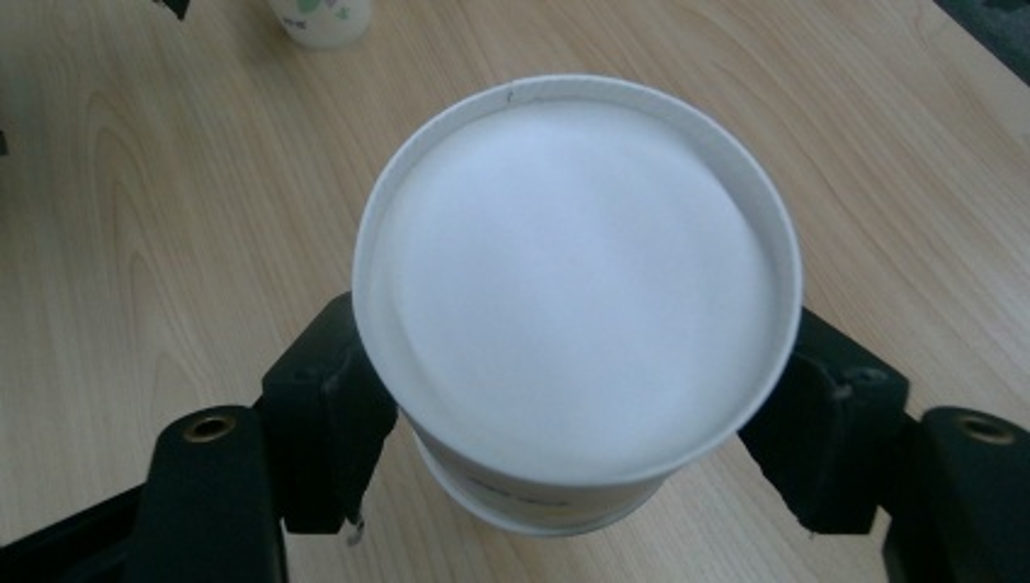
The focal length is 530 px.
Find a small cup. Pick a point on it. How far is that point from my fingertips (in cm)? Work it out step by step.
Where the fingertips would meet: pixel (555, 321), depth ≈ 11.2 cm
Small cup: pixel (317, 30), depth ≈ 30.0 cm
Ahead = object depth − fingertip depth = 30.0 − 11.2 = 18.8 cm
Right of the fingertips ≈ -12.1 cm
Down from the fingertips ≈ -15.5 cm
Straight-line distance = √(ahead² + right² + down²) = √(18.8² + (-12.1)² + (-15.5)²) = 27.2 cm
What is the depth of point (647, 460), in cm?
6.5
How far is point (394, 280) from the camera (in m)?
0.075
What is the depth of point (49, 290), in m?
0.264
